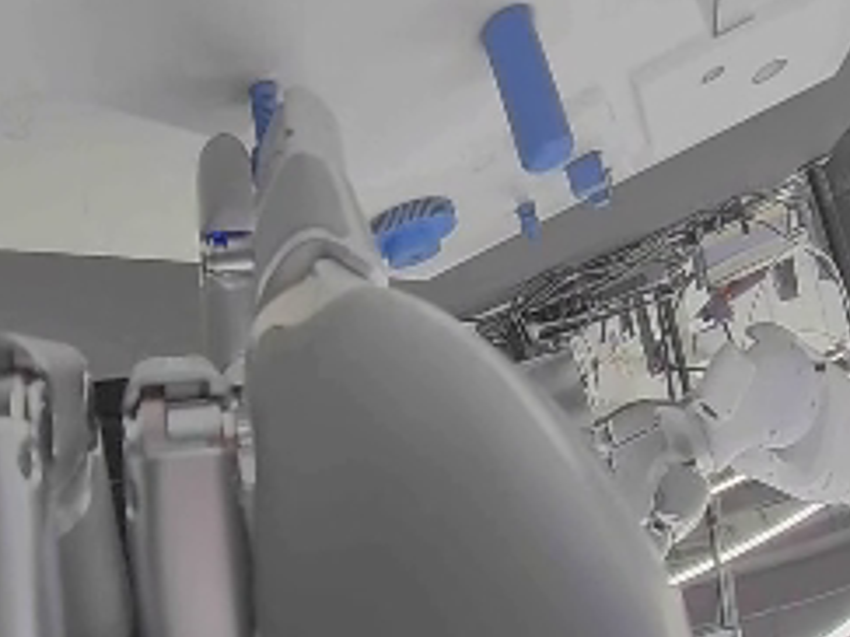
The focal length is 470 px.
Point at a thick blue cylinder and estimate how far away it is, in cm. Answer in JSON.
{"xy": [529, 89], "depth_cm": 12.2}
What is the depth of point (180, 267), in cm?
26.5
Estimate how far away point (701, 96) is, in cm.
22.9
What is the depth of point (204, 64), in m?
0.124
